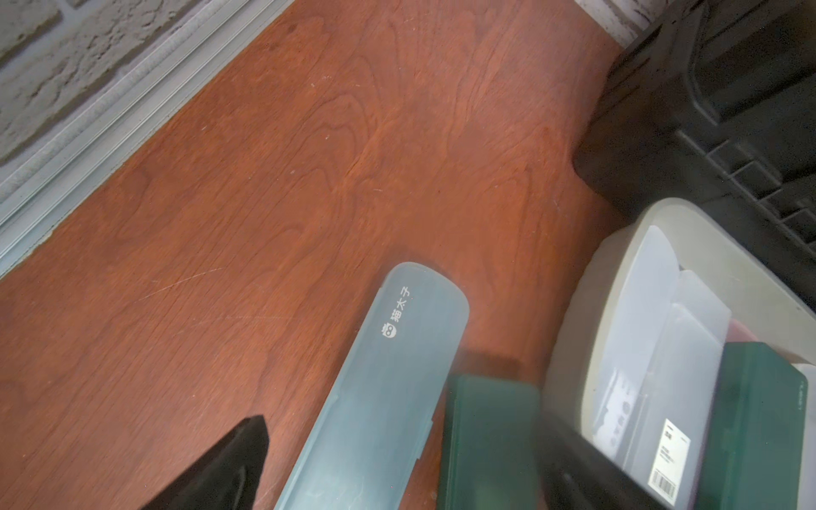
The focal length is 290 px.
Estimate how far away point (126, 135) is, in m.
0.227
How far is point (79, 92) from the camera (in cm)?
22.4
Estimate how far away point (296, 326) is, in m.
0.214
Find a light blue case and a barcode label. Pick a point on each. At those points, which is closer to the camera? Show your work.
Light blue case: pixel (366, 440), depth ~ 19.6 cm
Barcode label: pixel (672, 449), depth ~ 24.7 cm
Depths: 19.6 < 24.7
Closer: light blue case
